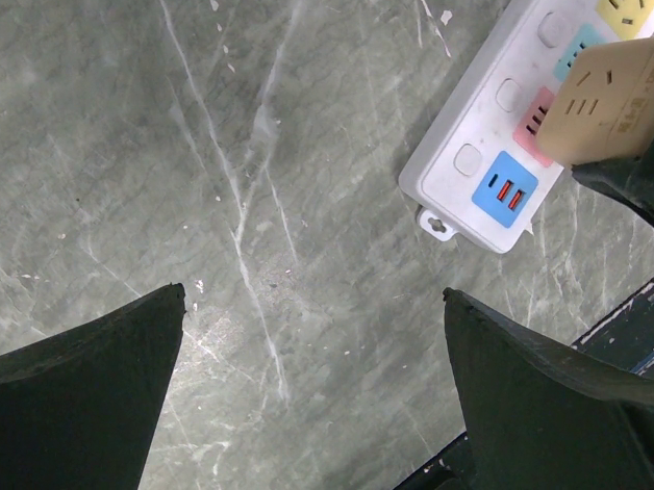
* **axial distance tip to the tan cube plug:** 3.5 inches
* **the power strip camera depth:** 9.8 inches
* **the tan cube plug side-to-side offset:** 5.3 inches to the right
* **the power strip side relative to gripper (left/right):** right
